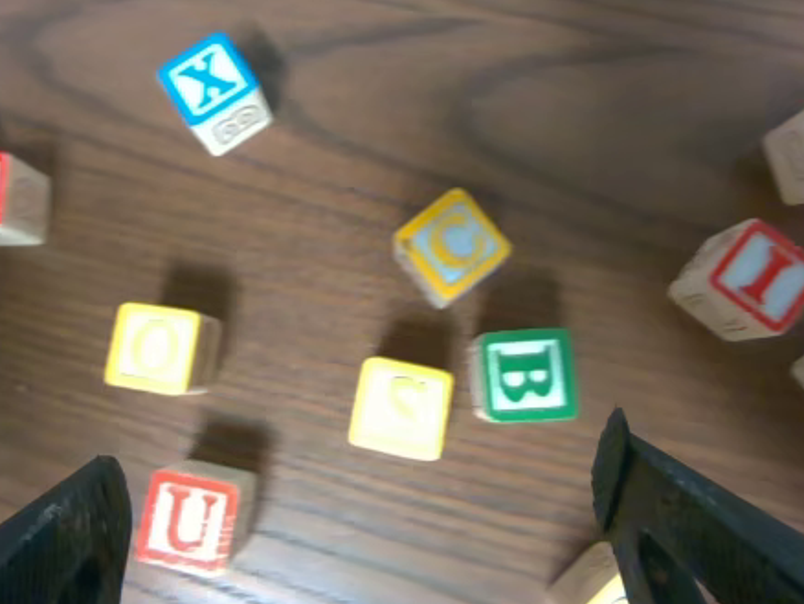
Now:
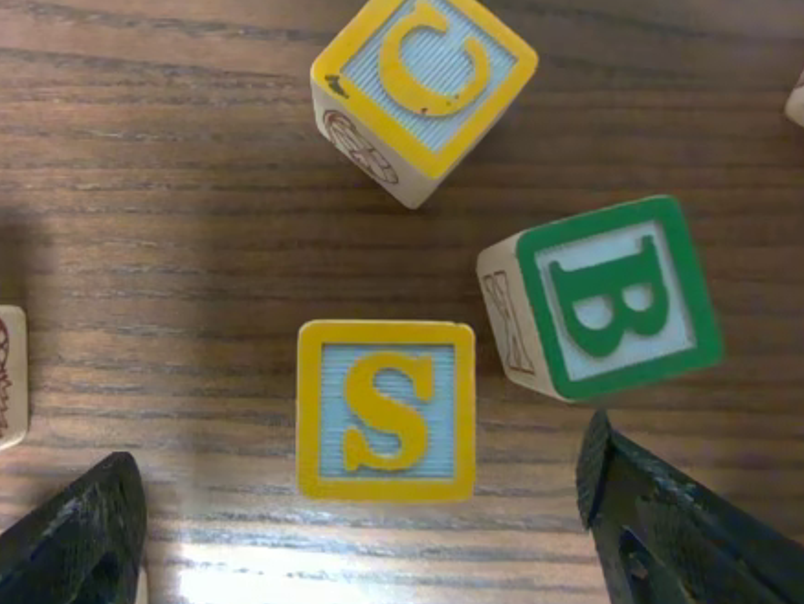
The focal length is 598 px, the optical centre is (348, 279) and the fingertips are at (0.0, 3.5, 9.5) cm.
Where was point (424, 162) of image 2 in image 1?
[445, 289]
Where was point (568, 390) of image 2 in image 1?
[495, 415]
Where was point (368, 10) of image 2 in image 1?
[430, 209]
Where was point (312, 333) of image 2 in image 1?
[370, 365]
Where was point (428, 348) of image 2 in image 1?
[429, 381]
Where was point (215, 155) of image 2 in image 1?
[337, 260]
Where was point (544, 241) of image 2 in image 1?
[495, 339]
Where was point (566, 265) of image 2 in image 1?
[504, 352]
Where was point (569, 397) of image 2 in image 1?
[496, 419]
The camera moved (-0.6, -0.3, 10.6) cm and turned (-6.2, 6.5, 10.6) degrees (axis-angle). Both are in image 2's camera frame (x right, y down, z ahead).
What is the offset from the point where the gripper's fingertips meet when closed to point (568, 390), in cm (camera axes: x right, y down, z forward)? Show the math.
Same point in image 1: (495, 415)
Lens distortion: small
Without the rotation = (495, 415) rotated by (6.2, -6.5, -10.6) degrees = (439, 324)
Parallax in x = 439 − 568 = -129 px
Pixels from centre = 439 − 348 = 91 px
Depth = (focal length × move right − pixels from centre × move ahead) / parallax = (598 × (-0.6) − 91 × 10.6) / (-129) = (-358.8 − 964.6) / (-129) = -1323.4 / (-129) = 10.3 cm
Right of the camera = (x − centre x) × depth / focal length = (568 − 348) × 10.3 / 598 = 3.8 cm
Down from the camera = (y − centre y) × depth / focal length = (390 − 279) × 10.3 / 598 = 1.9 cm
Offset = (right, down, depth) − fingertips = (3.8, 1.9, 10.3) − (0.0, 3.5, 9.5) = (3.8, -1.6, 0.8) cm
Between the fingers? maybe
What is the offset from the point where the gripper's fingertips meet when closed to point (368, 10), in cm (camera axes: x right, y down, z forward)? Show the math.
Same point in image 1: (430, 209)
Lens distortion: small
Without the rotation = (430, 209) rotated by (6.2, -6.5, -10.6) degrees = (342, 136)
Parallax in y = 136 − 10 = 126 px
Pixels from centre = 136 − 279 = -143 px
Depth = (focal length × move down − pixels from centre × move ahead) / parallax = (598 × (-0.3) − (-143) × 10.6) / 126 = (-179.4 − (-1515.8)) / 126 = 1336.4 / 126 = 10.6 cm
Right of the camera = (x − centre x) × depth / focal length = (368 − 348) × 10.6 / 598 = 0.4 cm
Down from the camera = (y − centre y) × depth / focal length = (10 − 279) × 10.6 / 598 = -4.8 cm
Offset = (right, down, depth) − fingertips = (0.4, -4.8, 10.6) − (0.0, 3.5, 9.5) = (0.4, -8.3, 1.1) cm
Between the fingers? no
